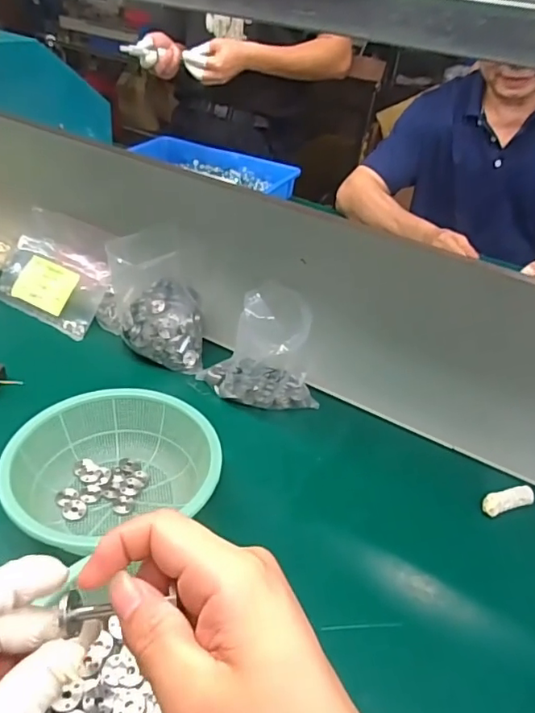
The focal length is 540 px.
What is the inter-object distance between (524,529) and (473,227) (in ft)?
2.674

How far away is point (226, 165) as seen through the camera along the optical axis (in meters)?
1.296

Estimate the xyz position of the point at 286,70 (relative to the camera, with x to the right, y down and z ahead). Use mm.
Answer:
(42, -630, 1177)

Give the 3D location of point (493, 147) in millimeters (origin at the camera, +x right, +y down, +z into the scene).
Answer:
(465, -431, 1102)

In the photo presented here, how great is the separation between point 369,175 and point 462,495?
79.1 cm

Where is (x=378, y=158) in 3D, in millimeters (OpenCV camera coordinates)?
(251, -449, 1214)

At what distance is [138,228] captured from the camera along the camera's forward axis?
2.514ft

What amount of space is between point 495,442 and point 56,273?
2.033 feet

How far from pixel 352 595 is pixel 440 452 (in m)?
0.220

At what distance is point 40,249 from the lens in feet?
2.573

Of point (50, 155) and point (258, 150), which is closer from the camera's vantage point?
point (50, 155)

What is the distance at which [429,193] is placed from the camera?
1189mm

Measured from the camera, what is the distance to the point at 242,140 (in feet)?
4.210

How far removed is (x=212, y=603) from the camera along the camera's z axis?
214 millimetres

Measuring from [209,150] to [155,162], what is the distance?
0.613 meters

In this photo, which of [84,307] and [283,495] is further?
[84,307]

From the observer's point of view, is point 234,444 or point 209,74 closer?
point 234,444

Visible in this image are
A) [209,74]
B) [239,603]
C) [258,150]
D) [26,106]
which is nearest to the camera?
[239,603]

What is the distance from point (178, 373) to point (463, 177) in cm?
80.9

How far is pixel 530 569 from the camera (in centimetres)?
50.0

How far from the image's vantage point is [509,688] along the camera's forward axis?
0.422 metres

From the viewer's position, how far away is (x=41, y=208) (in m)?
0.787

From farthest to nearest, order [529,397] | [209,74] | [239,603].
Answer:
[209,74] > [529,397] > [239,603]
